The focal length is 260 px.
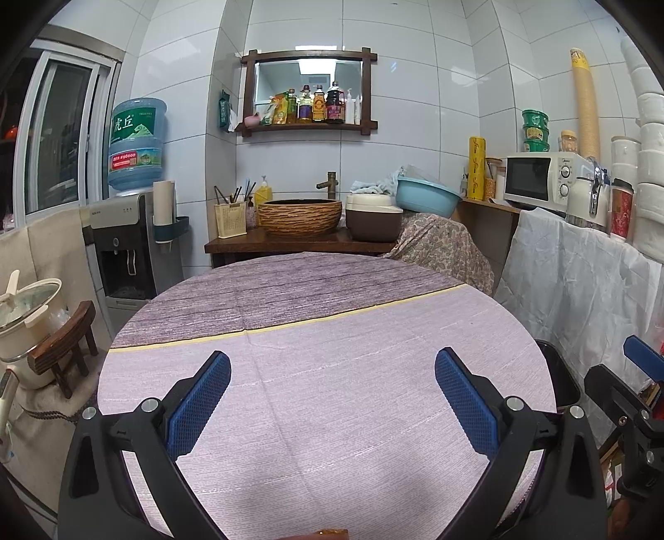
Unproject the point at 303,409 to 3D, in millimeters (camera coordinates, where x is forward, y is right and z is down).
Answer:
(252, -34, 144)

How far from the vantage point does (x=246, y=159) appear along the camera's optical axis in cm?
127.2

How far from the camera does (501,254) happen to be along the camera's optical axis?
1.153 m

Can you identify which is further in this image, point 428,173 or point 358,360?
point 428,173

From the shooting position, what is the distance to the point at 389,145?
1.278 m

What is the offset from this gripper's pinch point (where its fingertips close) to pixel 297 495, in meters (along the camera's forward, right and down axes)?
(0.023, -0.030, 0.148)

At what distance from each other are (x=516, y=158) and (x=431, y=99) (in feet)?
2.117

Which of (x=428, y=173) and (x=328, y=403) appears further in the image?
(x=428, y=173)

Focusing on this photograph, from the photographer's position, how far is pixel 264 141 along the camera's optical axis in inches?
48.96

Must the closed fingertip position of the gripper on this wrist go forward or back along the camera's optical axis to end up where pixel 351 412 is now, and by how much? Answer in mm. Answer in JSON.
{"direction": "forward", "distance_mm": 119}

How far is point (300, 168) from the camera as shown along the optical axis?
130.9 cm

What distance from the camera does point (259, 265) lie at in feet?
2.246

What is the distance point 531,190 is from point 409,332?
3.126ft

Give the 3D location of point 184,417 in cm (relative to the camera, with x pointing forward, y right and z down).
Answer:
(6.2, -4.7, 4.4)

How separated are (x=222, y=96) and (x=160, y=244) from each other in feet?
2.474

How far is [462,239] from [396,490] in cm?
104.8

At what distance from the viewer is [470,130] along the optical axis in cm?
123.1

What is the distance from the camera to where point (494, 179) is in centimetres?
108.6

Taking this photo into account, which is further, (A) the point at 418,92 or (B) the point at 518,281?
(A) the point at 418,92

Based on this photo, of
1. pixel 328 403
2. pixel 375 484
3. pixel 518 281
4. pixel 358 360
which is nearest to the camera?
pixel 375 484

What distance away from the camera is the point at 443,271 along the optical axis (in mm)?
1024

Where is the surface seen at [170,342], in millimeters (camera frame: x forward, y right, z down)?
(336, -260, 104)

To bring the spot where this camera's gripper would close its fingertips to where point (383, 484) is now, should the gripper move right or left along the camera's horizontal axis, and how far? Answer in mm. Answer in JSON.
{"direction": "right", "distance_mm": 44}

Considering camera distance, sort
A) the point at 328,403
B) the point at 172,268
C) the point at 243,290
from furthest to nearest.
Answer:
1. the point at 172,268
2. the point at 243,290
3. the point at 328,403

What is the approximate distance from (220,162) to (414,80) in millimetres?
1202

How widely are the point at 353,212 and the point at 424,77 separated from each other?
107.7cm

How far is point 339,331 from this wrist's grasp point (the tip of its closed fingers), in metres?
0.280
